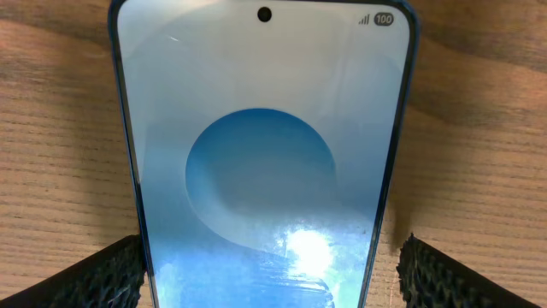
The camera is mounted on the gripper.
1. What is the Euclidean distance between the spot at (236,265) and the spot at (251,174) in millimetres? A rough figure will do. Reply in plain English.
distance from the spot at (236,265) to the spot at (251,174) is roughly 34 mm
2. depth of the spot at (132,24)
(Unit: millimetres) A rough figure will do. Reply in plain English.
The distance from the camera to the spot at (132,24) is 70 mm.
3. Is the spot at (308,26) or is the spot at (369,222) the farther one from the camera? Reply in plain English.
From the camera's viewpoint, the farther of the spot at (308,26) and the spot at (369,222) is the spot at (369,222).
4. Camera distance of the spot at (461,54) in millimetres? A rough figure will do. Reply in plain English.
The scene depth at the spot at (461,54) is 78 mm.
